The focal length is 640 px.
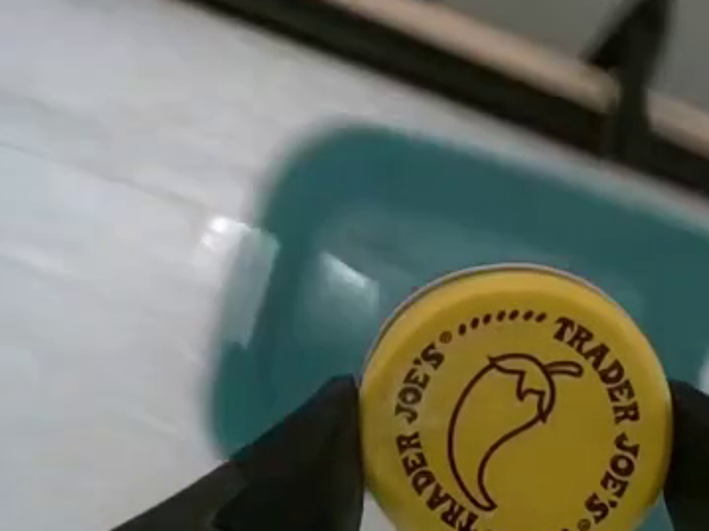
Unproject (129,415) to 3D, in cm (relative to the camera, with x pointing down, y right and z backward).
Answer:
(7.0, -10.3, -31.0)

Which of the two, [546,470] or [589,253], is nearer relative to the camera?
[546,470]

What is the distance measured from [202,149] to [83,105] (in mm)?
59

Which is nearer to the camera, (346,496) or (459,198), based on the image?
(346,496)

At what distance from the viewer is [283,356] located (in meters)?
0.31

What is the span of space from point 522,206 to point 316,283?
0.353 feet

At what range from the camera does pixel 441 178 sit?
12.09 inches

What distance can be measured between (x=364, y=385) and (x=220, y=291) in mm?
229

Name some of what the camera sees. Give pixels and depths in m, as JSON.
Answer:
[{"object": "lid", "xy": [382, 443], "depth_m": 0.097}, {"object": "yellow-lidded jar", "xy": [516, 423], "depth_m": 0.094}]

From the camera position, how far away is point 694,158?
316 mm

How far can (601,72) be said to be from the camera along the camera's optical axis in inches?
13.06

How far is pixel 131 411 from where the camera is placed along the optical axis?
31.0cm

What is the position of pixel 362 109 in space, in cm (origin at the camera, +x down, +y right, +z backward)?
(-7.8, 0.5, -32.8)

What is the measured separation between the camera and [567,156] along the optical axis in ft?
1.07

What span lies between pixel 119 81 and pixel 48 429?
0.17 m

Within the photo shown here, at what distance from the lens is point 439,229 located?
318 mm

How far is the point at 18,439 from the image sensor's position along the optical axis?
1.015 feet

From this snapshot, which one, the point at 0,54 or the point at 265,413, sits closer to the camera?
the point at 265,413
